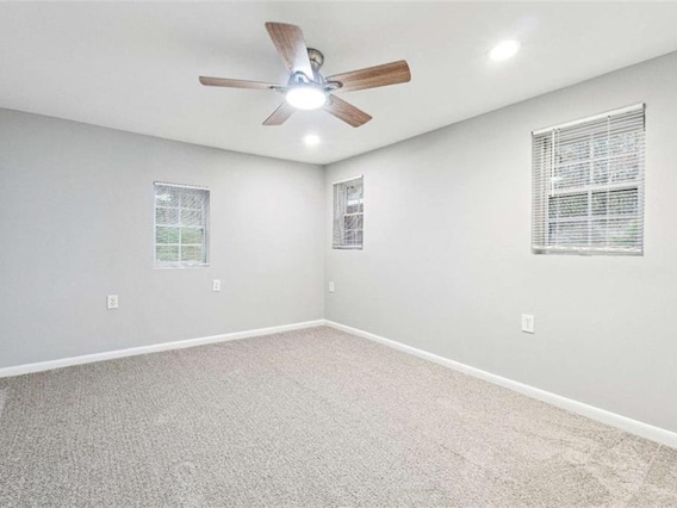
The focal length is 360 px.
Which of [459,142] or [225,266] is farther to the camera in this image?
[225,266]

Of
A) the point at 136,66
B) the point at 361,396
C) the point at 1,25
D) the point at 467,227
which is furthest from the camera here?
the point at 467,227

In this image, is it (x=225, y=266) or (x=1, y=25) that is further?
(x=225, y=266)

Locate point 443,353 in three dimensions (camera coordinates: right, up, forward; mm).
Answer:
(1008, -960, 3481)

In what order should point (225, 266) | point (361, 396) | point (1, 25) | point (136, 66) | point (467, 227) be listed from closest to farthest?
point (1, 25), point (136, 66), point (361, 396), point (467, 227), point (225, 266)

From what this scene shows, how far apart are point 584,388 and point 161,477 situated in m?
2.69

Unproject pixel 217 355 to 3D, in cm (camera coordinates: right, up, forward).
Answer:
(-126, -105, 362)

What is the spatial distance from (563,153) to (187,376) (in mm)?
3479

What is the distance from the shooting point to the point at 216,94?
2.63 m

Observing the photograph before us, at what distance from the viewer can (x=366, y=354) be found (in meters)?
3.75

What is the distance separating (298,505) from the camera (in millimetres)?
1578

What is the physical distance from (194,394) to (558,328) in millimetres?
2755

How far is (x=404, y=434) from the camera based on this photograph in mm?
2190

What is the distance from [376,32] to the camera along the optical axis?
192 cm

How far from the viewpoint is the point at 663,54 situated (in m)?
2.18

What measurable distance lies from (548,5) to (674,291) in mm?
1752

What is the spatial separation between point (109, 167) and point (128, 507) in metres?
3.03

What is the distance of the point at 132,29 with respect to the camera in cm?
184

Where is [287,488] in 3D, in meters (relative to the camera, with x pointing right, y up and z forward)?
(-0.24, -1.11, 1.68)

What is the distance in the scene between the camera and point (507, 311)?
2.99 m

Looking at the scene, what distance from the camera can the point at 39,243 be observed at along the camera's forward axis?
3060 millimetres

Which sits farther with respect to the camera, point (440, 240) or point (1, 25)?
point (440, 240)

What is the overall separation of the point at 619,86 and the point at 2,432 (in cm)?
438
